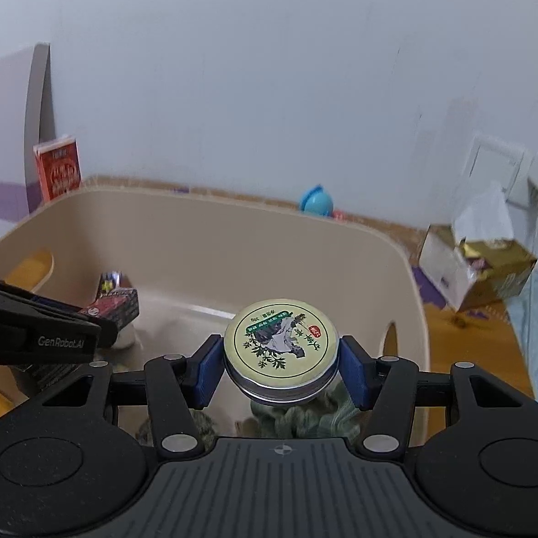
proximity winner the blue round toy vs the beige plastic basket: the beige plastic basket
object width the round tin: 4.4 centimetres
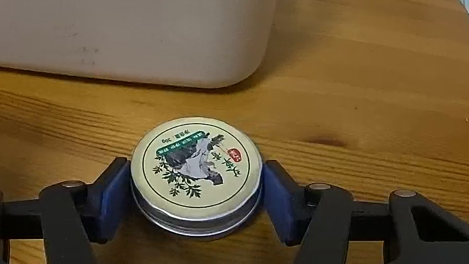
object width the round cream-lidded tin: 4.5 centimetres
